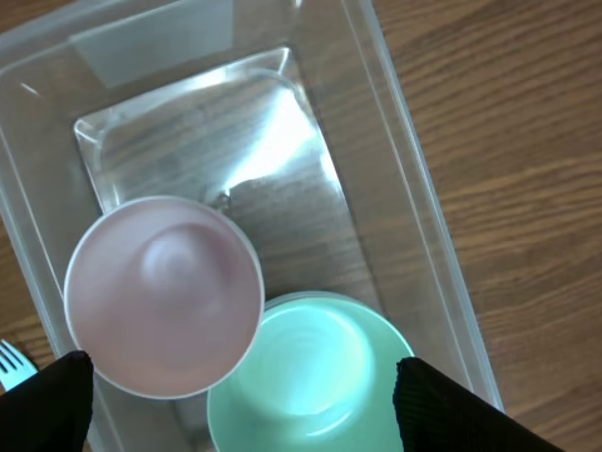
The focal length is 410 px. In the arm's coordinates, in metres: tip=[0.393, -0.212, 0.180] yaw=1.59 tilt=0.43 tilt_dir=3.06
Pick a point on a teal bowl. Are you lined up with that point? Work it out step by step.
Teal bowl: at (302, 401)
Spot straight below the gripper: (237, 309)
Gap right in the image ≈ 0.047 m
Gap up in the image ≈ -0.086 m
Image right, in the arm's axes = (cos(yaw), sin(yaw)) = (cos(1.59), sin(1.59)) = (-0.019, 1.000)
Image up, in the arm's axes = (-sin(yaw), cos(yaw)) = (-1.000, -0.019)
Move = gap right · image right + gap up · image up = 0.047 · (-0.019, 1.000) + (-0.086) · (-1.000, -0.019) = (0.085, 0.049) m
New position = tip + move = (0.393, -0.212) + (0.085, 0.049) = (0.478, -0.163) m
Length of the move = √(0.085² + 0.049²) = 0.098 m
Lined up (within 0.02 m)? 0.098 ≥ 0.02, so no
